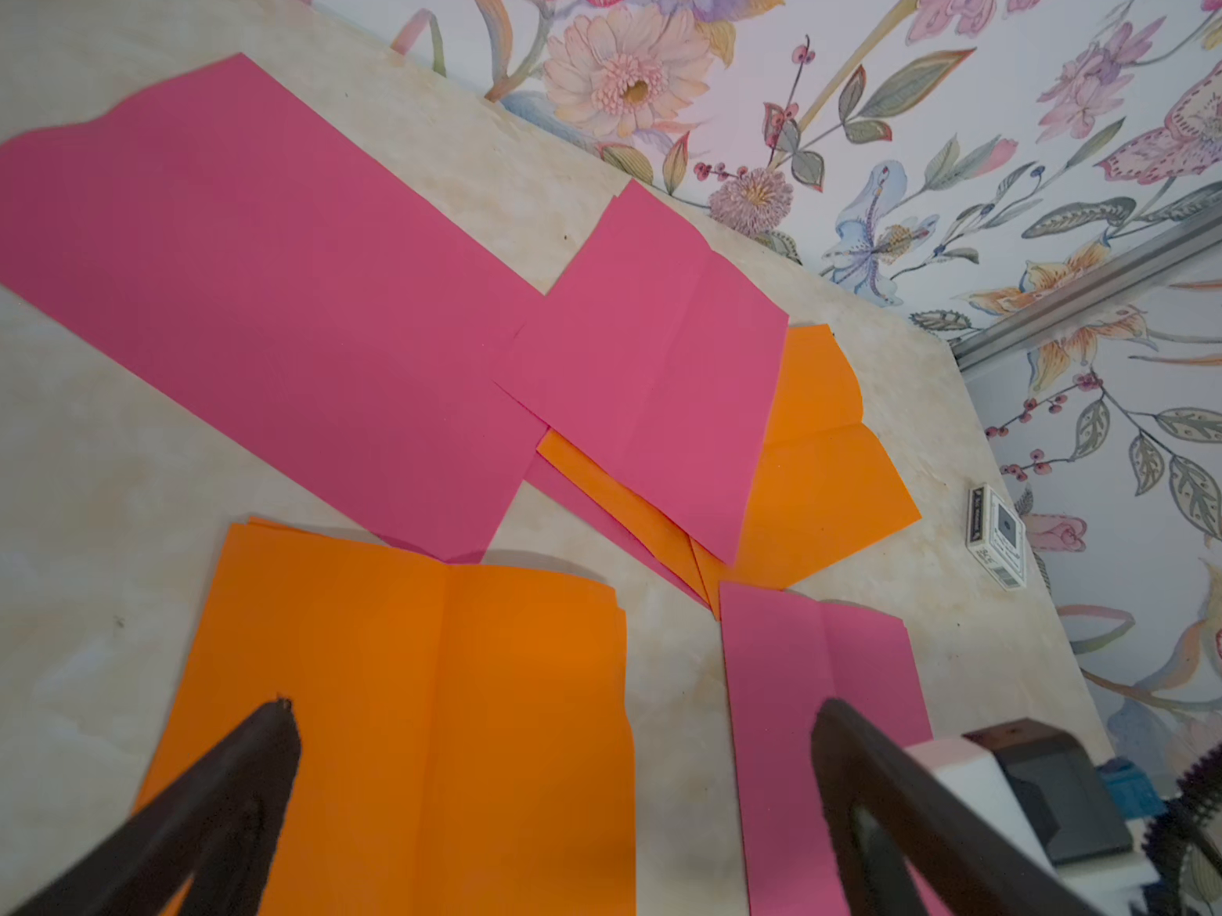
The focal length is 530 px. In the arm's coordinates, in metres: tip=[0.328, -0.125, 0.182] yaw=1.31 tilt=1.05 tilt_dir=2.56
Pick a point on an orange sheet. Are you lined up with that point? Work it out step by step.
Orange sheet: at (451, 676)
Spot straight below the gripper: (366, 737)
Error right in the picture: about 0.035 m
Error up in the picture: about 0.025 m
Picture right, in the arm's axes = (cos(yaw), sin(yaw)) = (cos(1.31), sin(1.31)) = (0.258, 0.966)
Picture up, in the arm's axes = (-sin(yaw), cos(yaw)) = (-0.966, 0.258)
Move = error right * picture right + error up * picture up = 0.035 * (0.258, 0.966) + 0.025 * (-0.966, 0.258) = (-0.015, 0.040) m
Goal = tip + move = (0.328, -0.125) + (-0.015, 0.040) = (0.313, -0.085) m
Distance to move = sqrt((-0.015)^2 + 0.040^2) = 0.043 m
Lined up (within 0.02 m)? 0.043 >= 0.02, so no
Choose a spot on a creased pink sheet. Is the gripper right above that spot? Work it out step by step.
Creased pink sheet: at (195, 225)
Spot straight below the gripper: (366, 737)
Error right in the picture: about -0.127 m
Error up in the picture: about 0.229 m
Picture right, in the arm's axes = (cos(yaw), sin(yaw)) = (cos(1.31), sin(1.31)) = (0.258, 0.966)
Picture up, in the arm's axes = (-sin(yaw), cos(yaw)) = (-0.966, 0.258)
Move = error right * picture right + error up * picture up = -0.127 * (0.258, 0.966) + 0.229 * (-0.966, 0.258) = (-0.254, -0.064) m
Goal = tip + move = (0.328, -0.125) + (-0.254, -0.064) = (0.074, -0.189) m
Distance to move = sqrt((-0.254)^2 + (-0.064)^2) = 0.262 m
Lined up (within 0.02 m)? 0.262 >= 0.02, so no
